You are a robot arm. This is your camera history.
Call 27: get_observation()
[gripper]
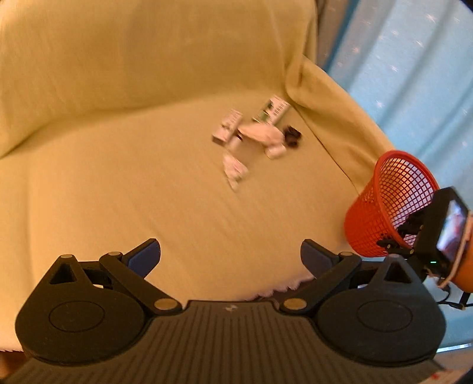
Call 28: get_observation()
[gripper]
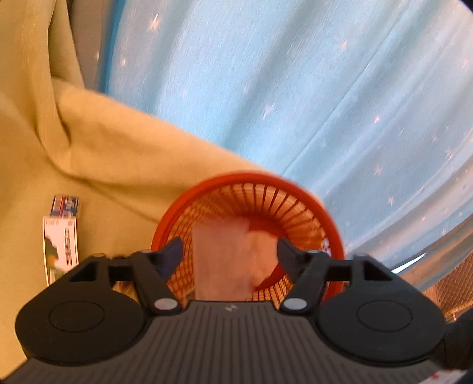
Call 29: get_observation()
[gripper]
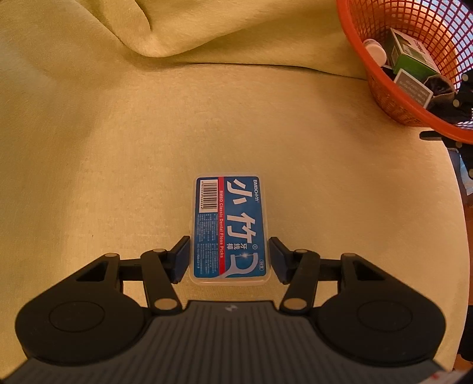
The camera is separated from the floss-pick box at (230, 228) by 0.135 m.
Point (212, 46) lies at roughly 0.255 m from the camera.
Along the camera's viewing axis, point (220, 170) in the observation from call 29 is 0.210 m out.
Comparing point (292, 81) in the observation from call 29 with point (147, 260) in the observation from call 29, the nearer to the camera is point (147, 260) in the observation from call 29.
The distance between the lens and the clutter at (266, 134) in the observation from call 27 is 0.571 m.
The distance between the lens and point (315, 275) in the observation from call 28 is 0.081 m.
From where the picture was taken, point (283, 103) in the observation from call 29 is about 0.248 m away.
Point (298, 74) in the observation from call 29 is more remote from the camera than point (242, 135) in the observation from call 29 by 0.046 m.
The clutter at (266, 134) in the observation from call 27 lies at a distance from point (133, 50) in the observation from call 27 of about 0.427 m.
